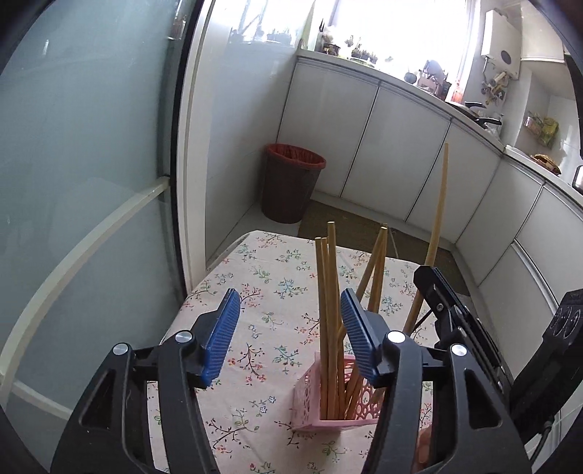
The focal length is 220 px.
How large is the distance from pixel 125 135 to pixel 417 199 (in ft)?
4.06

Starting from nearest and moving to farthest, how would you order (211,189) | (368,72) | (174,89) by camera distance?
(174,89), (211,189), (368,72)

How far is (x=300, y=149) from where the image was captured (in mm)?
1008

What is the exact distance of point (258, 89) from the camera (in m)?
0.60

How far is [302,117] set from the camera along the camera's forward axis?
96.6cm

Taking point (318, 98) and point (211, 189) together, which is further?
point (318, 98)

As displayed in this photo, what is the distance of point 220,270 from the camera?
37.5 centimetres

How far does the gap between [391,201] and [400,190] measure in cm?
8.5

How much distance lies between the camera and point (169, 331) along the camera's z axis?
26.4 cm

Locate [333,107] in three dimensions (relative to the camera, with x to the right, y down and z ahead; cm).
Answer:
(19.5, -61.3, 90.6)

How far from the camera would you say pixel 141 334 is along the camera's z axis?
23.9 centimetres

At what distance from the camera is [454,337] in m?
0.09

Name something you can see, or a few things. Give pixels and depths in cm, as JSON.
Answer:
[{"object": "floral-clothed desk", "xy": [269, 270], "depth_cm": 40.6}]

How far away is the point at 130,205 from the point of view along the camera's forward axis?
17.4 cm

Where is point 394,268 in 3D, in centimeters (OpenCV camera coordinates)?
(23.7, 6.7, 47.8)

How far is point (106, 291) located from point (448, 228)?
1457 millimetres

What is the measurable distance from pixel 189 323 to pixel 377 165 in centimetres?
104.8

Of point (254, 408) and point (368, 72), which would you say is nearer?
point (254, 408)
